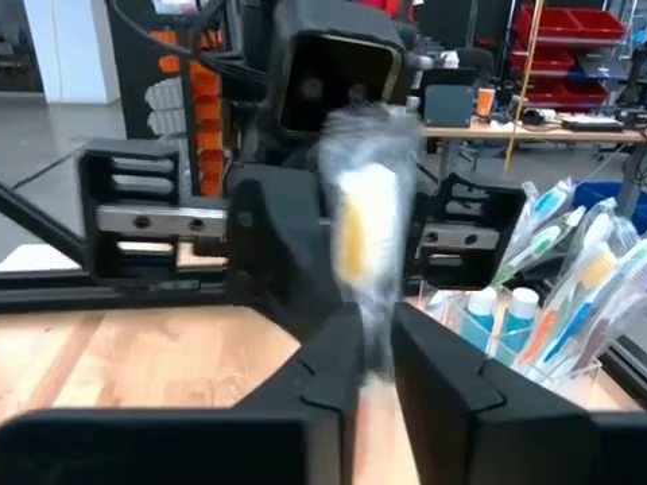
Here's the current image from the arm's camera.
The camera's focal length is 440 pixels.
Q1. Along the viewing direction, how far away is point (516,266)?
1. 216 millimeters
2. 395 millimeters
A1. 2. 395 millimeters

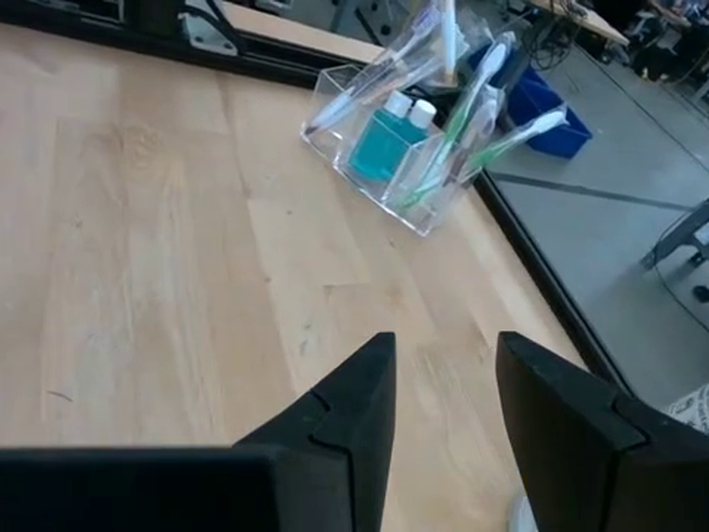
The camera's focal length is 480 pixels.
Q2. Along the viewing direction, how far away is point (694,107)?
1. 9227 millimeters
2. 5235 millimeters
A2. 2. 5235 millimeters

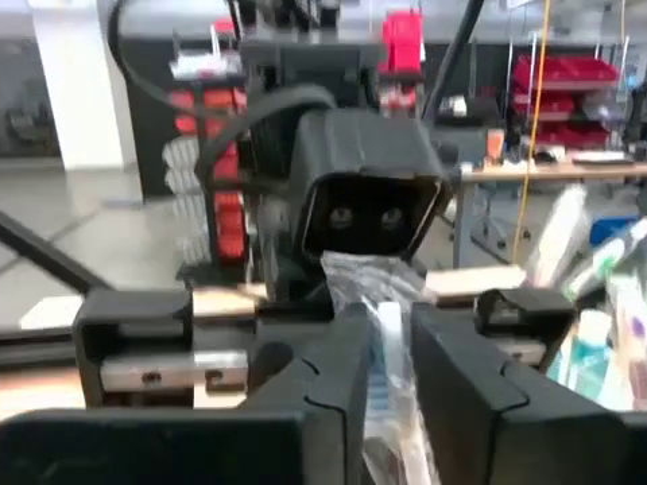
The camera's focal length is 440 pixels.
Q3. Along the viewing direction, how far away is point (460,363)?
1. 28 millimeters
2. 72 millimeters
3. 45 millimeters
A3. 2. 72 millimeters

